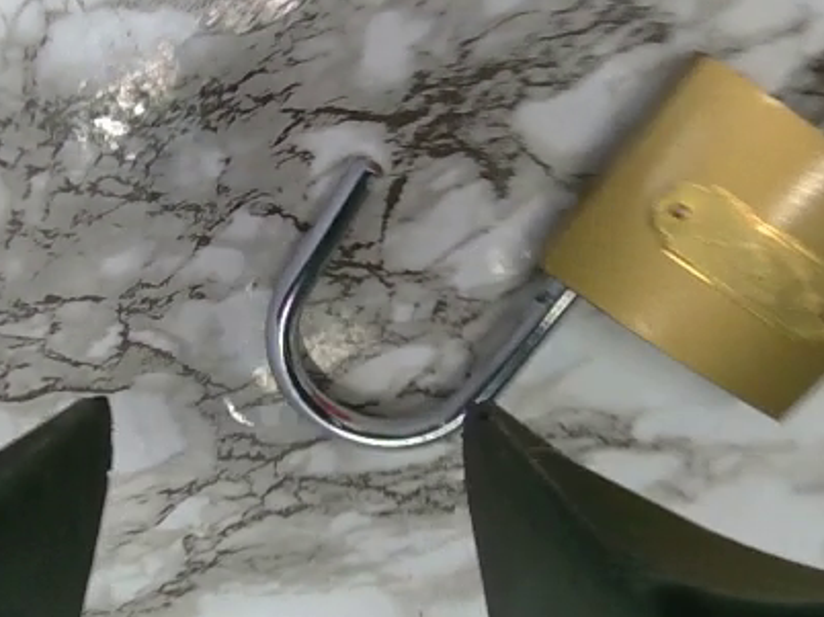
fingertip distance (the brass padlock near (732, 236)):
92 mm
